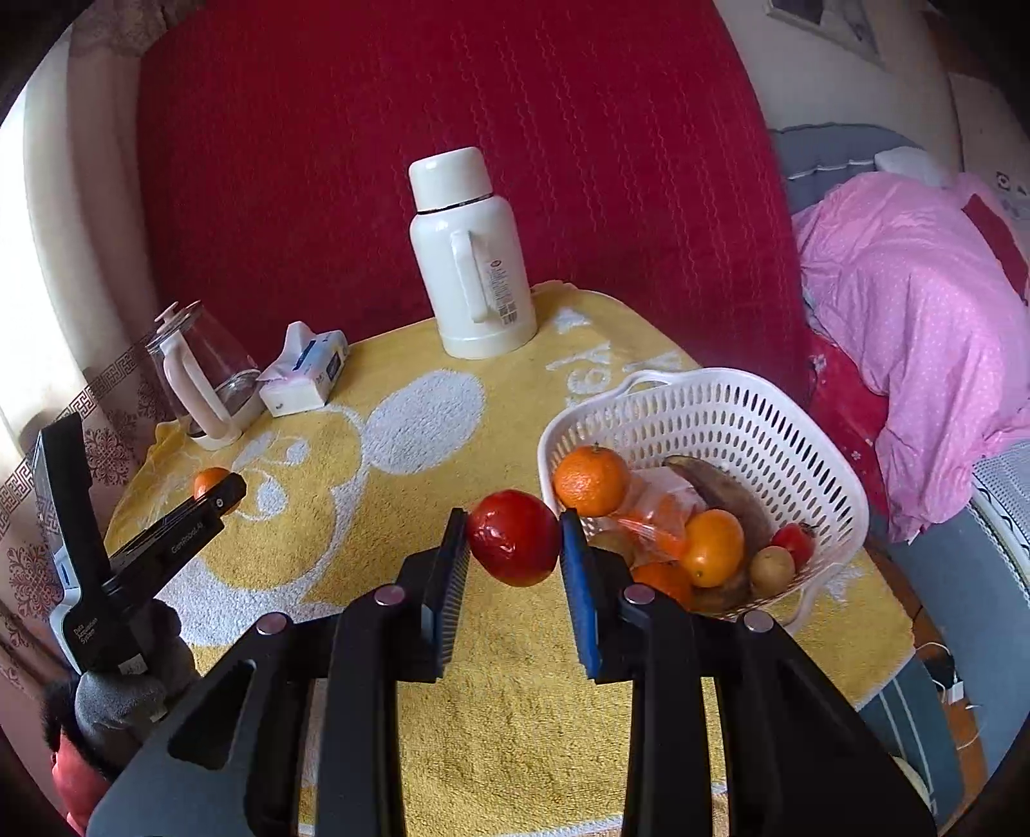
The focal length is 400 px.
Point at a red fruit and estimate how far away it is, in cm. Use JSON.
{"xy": [514, 538], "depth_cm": 10.5}
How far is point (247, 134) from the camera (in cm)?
61.6
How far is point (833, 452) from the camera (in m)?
0.167
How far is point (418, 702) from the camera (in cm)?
18.3
